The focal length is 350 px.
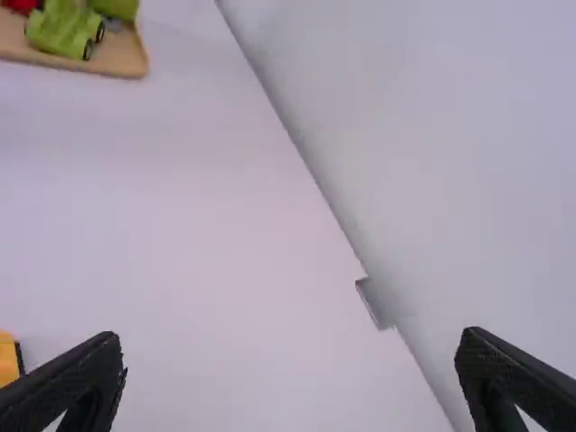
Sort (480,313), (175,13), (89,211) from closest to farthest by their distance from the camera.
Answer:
(89,211) → (480,313) → (175,13)

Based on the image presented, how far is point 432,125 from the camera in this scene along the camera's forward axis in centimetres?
40.3

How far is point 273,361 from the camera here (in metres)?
0.325

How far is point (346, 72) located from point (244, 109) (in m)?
0.159

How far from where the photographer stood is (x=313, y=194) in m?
0.501

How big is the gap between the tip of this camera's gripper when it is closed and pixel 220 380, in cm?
22.7

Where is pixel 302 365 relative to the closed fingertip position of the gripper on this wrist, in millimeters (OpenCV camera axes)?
(12, 105, 243)

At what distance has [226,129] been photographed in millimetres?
485

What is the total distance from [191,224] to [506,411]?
327mm

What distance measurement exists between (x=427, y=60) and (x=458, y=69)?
4.0cm

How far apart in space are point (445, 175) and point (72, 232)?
379 millimetres

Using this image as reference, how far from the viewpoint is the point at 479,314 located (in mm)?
376

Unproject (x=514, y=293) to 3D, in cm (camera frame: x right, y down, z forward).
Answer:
(22.4, 7.3, 34.8)

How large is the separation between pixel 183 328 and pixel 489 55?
39.4 centimetres

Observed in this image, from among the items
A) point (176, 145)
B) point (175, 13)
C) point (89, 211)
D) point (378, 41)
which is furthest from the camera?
point (175, 13)

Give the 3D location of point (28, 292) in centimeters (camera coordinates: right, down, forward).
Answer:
(-19.3, 5.4, 25.9)

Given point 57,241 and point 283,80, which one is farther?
point 283,80

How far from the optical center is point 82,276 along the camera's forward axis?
0.931ft

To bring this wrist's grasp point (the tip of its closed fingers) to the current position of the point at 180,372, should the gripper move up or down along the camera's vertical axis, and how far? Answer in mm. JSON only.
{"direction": "down", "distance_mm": 87}

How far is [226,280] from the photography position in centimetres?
34.9

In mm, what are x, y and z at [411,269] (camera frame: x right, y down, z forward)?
(152, 61, 436)

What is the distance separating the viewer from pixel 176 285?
320 mm

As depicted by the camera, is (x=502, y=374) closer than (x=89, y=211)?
Yes

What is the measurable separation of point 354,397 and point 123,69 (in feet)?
1.518

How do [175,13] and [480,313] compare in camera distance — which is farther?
[175,13]

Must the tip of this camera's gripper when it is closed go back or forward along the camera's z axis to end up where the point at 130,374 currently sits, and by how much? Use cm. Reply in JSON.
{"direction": "forward", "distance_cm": 16.7}

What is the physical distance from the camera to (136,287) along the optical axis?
301 millimetres
